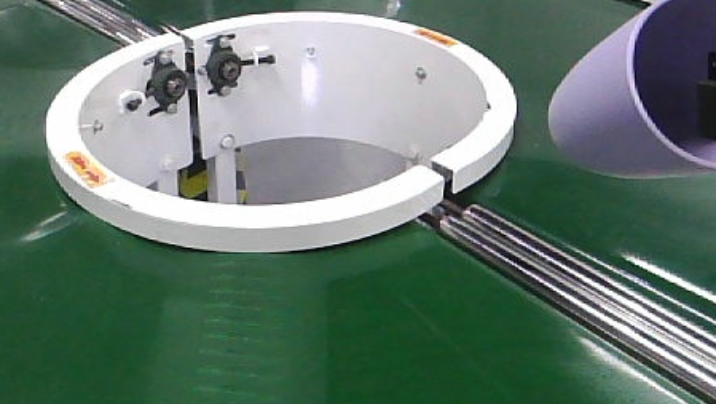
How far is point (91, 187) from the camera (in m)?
0.883
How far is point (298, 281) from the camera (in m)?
0.790
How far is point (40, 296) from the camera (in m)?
0.779
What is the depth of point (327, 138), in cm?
142.2
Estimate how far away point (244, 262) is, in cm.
81.1
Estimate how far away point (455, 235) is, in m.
0.874
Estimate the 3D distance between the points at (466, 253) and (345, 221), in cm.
13.6
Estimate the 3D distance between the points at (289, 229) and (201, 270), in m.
0.099
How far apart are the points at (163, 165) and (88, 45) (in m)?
0.248
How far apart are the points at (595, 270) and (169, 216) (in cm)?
45.7
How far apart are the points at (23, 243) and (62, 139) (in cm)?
15.4
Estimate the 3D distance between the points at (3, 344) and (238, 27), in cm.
71.4
